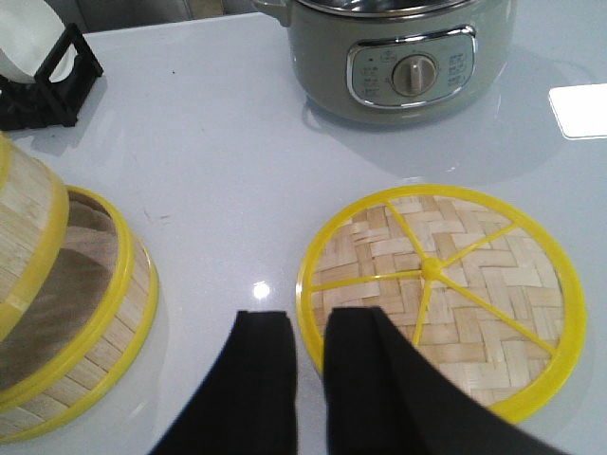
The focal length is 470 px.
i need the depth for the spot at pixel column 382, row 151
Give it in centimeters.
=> ~50.9 cm
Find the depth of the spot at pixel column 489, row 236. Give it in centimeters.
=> ~38.7 cm
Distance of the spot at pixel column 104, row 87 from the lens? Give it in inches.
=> ~26.3 in
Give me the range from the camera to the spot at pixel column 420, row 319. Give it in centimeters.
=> ~34.6 cm
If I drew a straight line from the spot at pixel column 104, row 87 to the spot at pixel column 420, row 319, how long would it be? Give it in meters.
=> ~0.553 m
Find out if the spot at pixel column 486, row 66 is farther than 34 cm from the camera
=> yes
